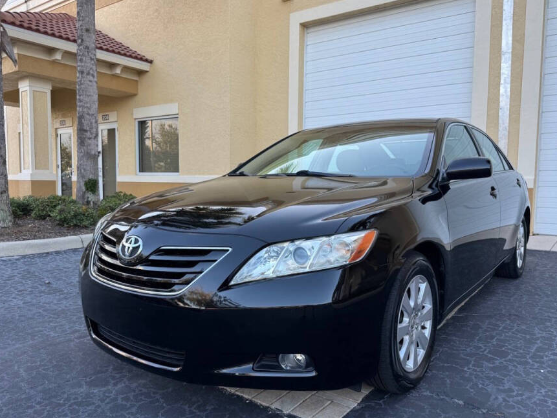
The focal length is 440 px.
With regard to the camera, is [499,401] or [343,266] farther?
[499,401]

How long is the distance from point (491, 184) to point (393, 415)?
7.12ft

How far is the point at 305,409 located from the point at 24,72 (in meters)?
10.2

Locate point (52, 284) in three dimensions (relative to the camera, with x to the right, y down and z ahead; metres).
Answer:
(-2.20, 0.74, 4.33)

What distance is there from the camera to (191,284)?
6.09 feet

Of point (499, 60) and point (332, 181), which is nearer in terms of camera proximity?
point (332, 181)

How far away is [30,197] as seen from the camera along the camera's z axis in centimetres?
824

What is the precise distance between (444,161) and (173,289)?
1.90 m

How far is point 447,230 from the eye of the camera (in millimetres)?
2512

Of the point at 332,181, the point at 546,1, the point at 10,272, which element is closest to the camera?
the point at 332,181

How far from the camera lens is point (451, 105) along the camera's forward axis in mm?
7683

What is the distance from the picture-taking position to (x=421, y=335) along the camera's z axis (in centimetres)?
226

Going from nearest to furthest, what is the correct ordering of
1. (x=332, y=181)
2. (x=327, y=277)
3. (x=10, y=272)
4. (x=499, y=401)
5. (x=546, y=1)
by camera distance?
1. (x=327, y=277)
2. (x=499, y=401)
3. (x=332, y=181)
4. (x=10, y=272)
5. (x=546, y=1)

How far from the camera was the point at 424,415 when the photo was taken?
2.02m

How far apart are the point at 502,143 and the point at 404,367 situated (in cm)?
593

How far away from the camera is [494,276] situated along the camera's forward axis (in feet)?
15.0

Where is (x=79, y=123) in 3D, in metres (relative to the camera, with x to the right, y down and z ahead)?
(-3.35, -1.43, 7.52)

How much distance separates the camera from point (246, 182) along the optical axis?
2.96 meters

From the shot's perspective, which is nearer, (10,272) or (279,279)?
(279,279)

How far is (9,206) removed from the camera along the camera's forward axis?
6704 millimetres

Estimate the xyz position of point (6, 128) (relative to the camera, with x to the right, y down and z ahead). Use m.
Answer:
(-9.38, -2.78, 15.48)

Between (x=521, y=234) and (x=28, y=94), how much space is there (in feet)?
33.8

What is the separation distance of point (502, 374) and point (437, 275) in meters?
0.65
